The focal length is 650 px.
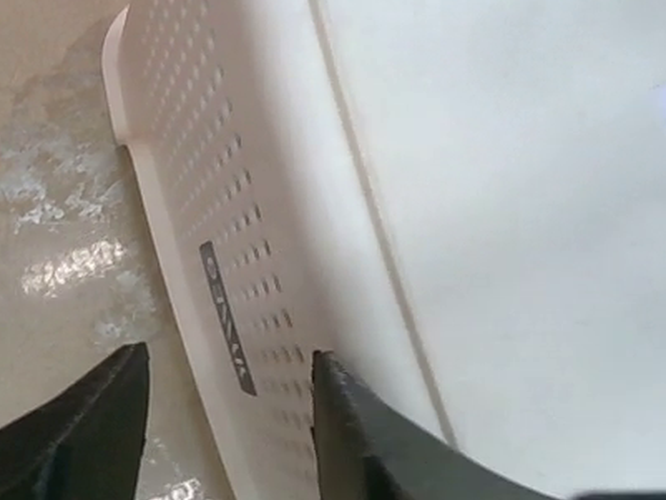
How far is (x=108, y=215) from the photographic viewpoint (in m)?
0.31

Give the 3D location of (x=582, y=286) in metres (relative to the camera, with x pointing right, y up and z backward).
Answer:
(0.063, -0.009, -0.171)

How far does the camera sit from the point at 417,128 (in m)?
0.16

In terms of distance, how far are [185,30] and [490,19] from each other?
9.4cm

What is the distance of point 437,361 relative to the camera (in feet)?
0.50

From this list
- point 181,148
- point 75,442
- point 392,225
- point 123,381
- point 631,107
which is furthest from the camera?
point 181,148

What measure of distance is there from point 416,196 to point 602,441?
0.08 meters

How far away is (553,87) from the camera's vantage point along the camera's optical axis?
17.8 centimetres

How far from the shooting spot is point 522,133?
0.17 meters

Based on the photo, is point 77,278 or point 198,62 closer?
point 198,62

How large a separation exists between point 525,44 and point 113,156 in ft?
0.71

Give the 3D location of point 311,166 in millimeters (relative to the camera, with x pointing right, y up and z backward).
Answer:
(-5, 20, -154)

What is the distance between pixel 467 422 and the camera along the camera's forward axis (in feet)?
0.50

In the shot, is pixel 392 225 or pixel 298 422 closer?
pixel 392 225

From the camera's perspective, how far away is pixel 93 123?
0.32m

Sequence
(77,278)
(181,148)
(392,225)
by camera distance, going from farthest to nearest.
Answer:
(77,278)
(181,148)
(392,225)

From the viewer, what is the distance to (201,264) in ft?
0.85

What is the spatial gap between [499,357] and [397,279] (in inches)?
1.24

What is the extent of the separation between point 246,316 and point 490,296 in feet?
0.29

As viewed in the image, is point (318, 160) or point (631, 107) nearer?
point (318, 160)

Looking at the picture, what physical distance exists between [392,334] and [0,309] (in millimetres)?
217

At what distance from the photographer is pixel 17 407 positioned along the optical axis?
11.16 inches

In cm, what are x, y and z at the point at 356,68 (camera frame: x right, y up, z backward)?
(0.5, 4.3, -15.6)
